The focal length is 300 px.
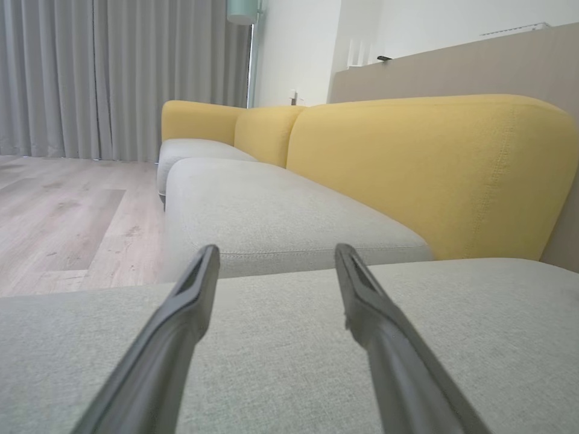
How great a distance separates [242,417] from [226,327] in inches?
3.28

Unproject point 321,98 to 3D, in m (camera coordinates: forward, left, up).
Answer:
(1.884, -0.199, 0.740)

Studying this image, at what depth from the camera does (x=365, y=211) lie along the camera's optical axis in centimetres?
77.9

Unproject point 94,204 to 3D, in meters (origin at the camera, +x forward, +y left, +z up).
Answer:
(1.630, 1.117, 0.076)

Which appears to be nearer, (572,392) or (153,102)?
(572,392)

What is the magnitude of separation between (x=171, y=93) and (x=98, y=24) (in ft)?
2.846

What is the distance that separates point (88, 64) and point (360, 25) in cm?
260.5

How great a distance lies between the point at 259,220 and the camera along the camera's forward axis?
583mm

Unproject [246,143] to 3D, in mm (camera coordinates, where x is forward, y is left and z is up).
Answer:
(2246, 324, 558)

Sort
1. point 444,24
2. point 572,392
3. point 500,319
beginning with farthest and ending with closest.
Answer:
point 444,24 → point 500,319 → point 572,392

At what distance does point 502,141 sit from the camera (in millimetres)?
623

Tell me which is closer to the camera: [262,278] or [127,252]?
[262,278]

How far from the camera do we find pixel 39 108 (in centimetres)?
270.9

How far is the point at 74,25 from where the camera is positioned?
2645 millimetres

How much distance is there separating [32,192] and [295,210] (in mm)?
1888

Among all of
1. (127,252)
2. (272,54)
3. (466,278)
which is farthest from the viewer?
(272,54)

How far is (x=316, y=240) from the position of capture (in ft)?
1.841

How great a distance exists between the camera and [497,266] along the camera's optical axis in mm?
482

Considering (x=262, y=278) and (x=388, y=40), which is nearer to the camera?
(x=262, y=278)

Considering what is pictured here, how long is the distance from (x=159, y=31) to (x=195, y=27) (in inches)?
14.50

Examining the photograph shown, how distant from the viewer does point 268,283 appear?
32.5 centimetres

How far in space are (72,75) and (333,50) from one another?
2593 millimetres

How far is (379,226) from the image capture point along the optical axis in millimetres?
671
